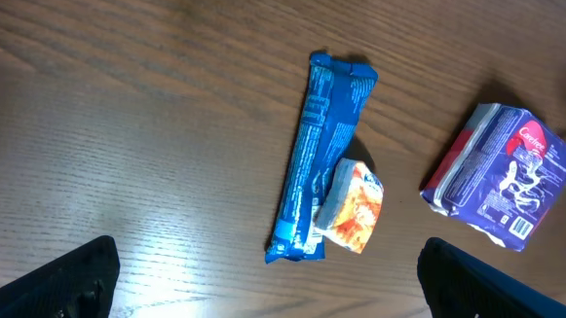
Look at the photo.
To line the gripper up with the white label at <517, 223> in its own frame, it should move 26 cm right and 15 cm down.
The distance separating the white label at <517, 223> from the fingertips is 36 cm.
